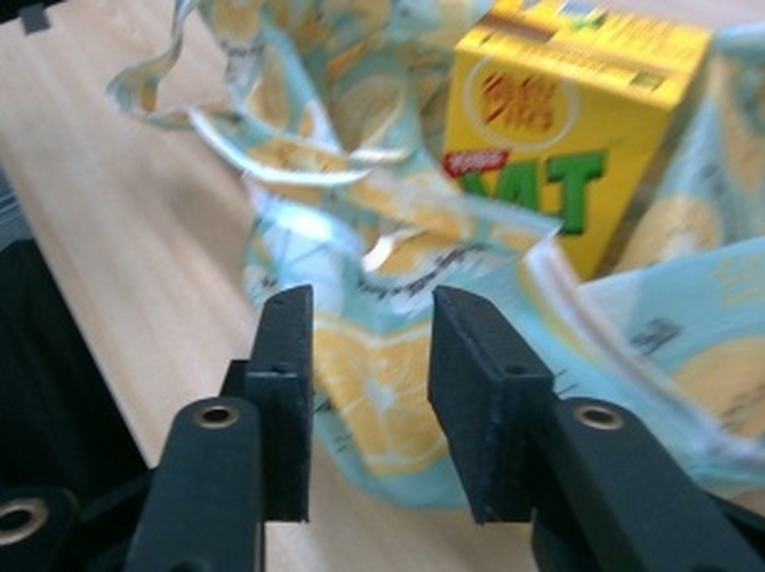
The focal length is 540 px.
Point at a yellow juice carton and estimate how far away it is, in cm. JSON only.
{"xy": [573, 77], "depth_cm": 14.7}
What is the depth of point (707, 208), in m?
0.151
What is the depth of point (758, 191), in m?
0.170
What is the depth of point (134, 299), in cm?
25.6
